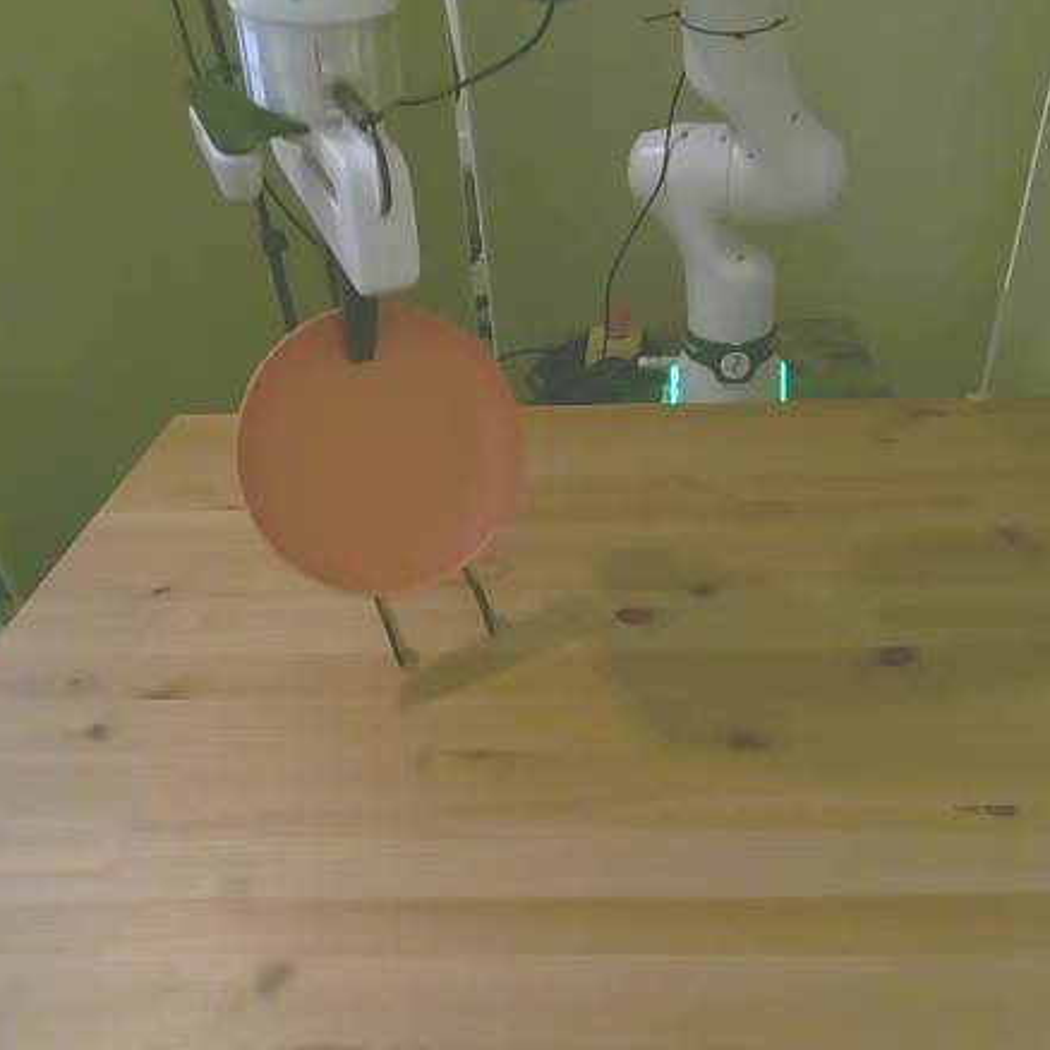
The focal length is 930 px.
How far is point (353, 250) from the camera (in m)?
0.486
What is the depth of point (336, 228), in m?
0.507
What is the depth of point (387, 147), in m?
0.474
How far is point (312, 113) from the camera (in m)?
0.490
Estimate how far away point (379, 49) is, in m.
0.489
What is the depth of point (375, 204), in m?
0.476
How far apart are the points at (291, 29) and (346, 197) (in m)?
0.085
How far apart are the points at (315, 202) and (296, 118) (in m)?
0.050
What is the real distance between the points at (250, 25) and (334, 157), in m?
0.077
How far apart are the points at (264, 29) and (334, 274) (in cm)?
15.1
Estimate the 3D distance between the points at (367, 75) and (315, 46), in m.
0.030
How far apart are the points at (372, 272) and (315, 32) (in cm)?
11.9
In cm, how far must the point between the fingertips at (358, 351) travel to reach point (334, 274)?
6.8
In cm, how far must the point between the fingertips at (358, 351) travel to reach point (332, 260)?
7.7
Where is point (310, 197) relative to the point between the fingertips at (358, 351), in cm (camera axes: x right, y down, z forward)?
-0.6, -7.8, -8.7
